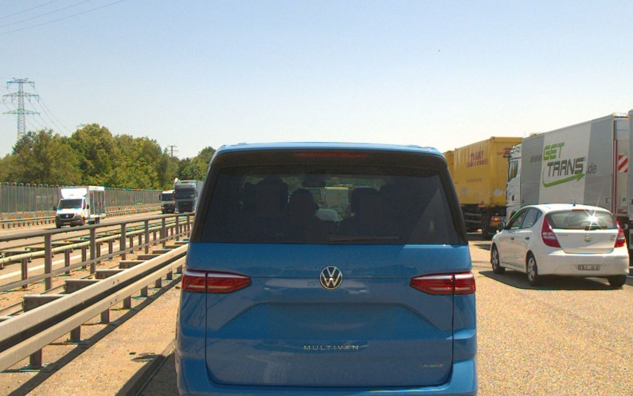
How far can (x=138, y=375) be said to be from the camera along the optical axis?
23.1 feet

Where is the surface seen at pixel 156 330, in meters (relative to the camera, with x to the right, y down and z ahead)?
(-1.82, 1.43, 9.58)

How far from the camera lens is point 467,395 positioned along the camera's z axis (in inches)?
186

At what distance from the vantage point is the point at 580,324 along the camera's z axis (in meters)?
10.7

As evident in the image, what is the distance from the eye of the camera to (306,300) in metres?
4.80

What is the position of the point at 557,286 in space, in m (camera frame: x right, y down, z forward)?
(4.42, 1.54, 15.54)

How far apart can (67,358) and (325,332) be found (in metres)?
3.80

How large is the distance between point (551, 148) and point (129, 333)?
19773mm

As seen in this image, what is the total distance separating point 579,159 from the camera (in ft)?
78.7

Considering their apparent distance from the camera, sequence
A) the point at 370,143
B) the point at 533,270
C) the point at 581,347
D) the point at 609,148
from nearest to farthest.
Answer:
the point at 370,143 < the point at 581,347 < the point at 533,270 < the point at 609,148

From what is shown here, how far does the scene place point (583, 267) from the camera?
15.1m

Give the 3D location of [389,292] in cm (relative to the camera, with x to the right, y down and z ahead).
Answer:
(42, 51, 480)

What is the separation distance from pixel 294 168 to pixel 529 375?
12.4 ft

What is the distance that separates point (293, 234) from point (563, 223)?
11450 mm

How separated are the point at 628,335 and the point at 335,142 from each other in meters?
5.92

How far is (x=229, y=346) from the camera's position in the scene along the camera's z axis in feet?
15.7

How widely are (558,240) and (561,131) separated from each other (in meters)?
11.0

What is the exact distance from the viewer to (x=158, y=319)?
10467mm

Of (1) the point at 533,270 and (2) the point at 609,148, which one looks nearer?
(1) the point at 533,270

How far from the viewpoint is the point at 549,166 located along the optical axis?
26.4 meters

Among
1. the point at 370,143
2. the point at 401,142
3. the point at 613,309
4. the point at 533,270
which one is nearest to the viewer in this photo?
the point at 370,143

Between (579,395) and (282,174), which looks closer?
(282,174)

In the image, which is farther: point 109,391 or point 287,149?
point 109,391
